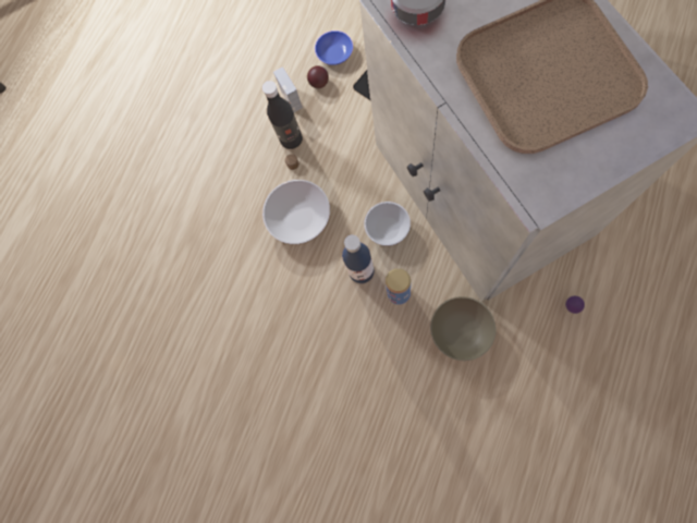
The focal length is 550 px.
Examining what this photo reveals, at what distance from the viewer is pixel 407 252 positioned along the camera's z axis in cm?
127.8

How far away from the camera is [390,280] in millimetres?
1127

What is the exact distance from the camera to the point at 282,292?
128.4 centimetres

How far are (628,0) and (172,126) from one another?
1213mm

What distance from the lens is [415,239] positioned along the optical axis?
1284 mm

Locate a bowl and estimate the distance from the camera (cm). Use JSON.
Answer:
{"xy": [295, 211], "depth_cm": 132.9}

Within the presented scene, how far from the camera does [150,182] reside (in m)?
1.395

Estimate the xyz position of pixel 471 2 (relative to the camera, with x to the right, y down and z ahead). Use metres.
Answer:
(0.191, -0.402, 0.851)

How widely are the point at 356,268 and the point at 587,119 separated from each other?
528 mm

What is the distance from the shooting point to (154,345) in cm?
128.2

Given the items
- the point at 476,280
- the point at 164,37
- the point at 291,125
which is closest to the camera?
the point at 476,280

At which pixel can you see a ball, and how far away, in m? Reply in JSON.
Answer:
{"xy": [575, 304], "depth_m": 1.170}

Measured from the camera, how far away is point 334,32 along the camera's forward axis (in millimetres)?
1422

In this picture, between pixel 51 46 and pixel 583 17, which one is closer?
pixel 583 17

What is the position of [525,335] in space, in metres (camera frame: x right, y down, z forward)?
(0.389, 0.161, 1.202)

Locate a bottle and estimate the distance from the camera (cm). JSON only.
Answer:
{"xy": [282, 118], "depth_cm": 124.0}

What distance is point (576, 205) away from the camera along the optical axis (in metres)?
0.750

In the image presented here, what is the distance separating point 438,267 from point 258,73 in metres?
0.702

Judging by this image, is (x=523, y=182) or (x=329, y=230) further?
(x=329, y=230)

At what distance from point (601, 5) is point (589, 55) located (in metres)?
0.090
